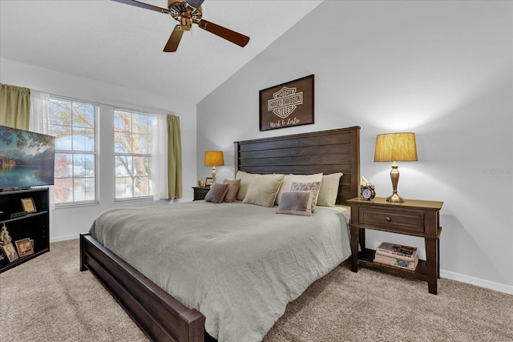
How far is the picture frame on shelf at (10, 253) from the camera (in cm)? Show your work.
Opposite edges: (5, 244), (13, 261)
Physical size ≈ 20.6 cm
Size in the image = √((13 − 5)² + (261 − 244)²) = 19 px
Focal length ≈ 240 px
Depth = focal length × physical size / size in the image = 240 × 20.6 / 19 = 260.2 cm
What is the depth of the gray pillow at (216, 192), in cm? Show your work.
Opposite edges: (205, 200), (228, 184)
Physical size ≈ 38.4 cm
Size in the image = √((228 − 205)² + (200 − 184)²) = 28 px
Depth = focal length × physical size / size in the image = 240 × 38.4 / 28 = 329.1 cm
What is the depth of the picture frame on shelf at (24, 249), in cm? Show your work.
Opposite edges: (16, 248), (33, 244)
Physical size ≈ 21.5 cm
Size in the image = √((33 − 16)² + (248 − 244)²) = 17 px
Depth = focal length × physical size / size in the image = 240 × 21.5 / 17 = 303.5 cm
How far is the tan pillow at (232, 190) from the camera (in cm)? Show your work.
Opposite edges: (231, 179), (231, 202)
Physical size ≈ 31.2 cm
Size in the image = 202 − 179 = 23 px
Depth = focal length × physical size / size in the image = 240 × 31.2 / 23 = 325.6 cm
